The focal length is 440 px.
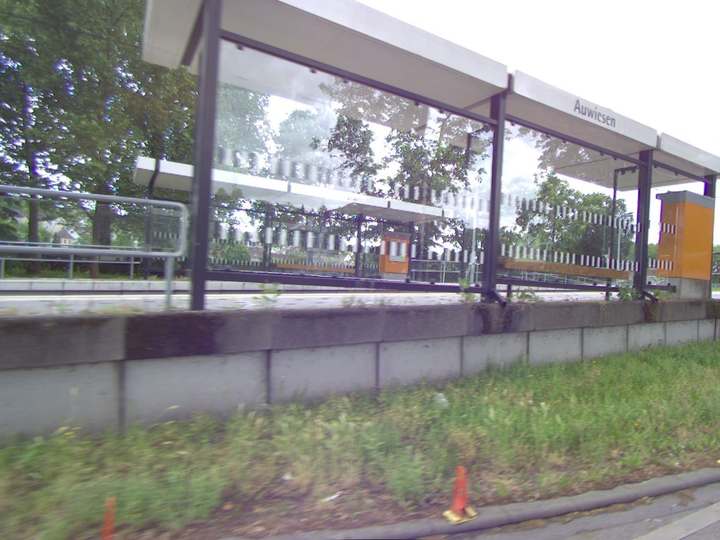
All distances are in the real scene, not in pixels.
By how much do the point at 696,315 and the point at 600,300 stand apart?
3.35m

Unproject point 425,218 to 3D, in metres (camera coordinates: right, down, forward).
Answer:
(2.16, -1.62, 14.47)

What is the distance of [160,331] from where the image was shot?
12.1 ft

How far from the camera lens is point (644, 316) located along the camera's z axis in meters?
7.16

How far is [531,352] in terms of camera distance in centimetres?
597

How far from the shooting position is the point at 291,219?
38976 mm

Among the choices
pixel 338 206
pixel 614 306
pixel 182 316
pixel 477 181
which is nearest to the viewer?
pixel 182 316

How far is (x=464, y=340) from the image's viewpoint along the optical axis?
541 cm

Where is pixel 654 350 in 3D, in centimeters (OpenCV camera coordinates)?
(457, 120, 663)

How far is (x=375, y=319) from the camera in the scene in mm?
4627

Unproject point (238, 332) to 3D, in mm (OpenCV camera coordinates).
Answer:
(-1067, 533, 3964)

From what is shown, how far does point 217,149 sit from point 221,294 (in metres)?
2.18

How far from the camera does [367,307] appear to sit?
4625mm

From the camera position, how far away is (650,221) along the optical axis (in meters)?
7.61

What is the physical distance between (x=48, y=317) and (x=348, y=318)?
8.02ft

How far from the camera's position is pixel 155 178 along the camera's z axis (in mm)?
13333

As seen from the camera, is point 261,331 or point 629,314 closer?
point 261,331

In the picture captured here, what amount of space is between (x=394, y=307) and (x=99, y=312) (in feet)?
8.79

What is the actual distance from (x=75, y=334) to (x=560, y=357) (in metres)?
5.82

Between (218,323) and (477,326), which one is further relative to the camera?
(477,326)

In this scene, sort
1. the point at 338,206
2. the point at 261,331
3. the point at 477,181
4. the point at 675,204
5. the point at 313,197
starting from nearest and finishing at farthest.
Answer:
the point at 261,331 → the point at 675,204 → the point at 313,197 → the point at 338,206 → the point at 477,181

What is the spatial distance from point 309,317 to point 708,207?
8.58 metres

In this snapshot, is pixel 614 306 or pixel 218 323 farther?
pixel 614 306
